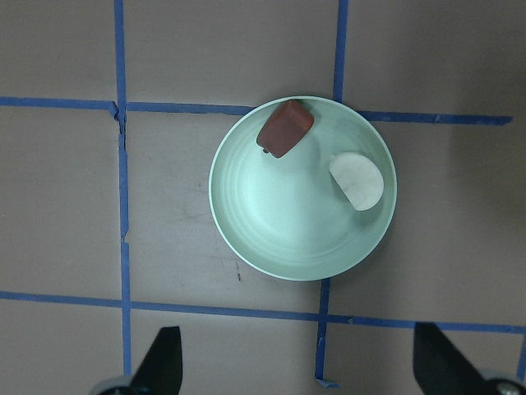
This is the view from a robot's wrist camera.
What's the straight-line gap from fingertip to the plate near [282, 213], in mm? -> 276 mm.
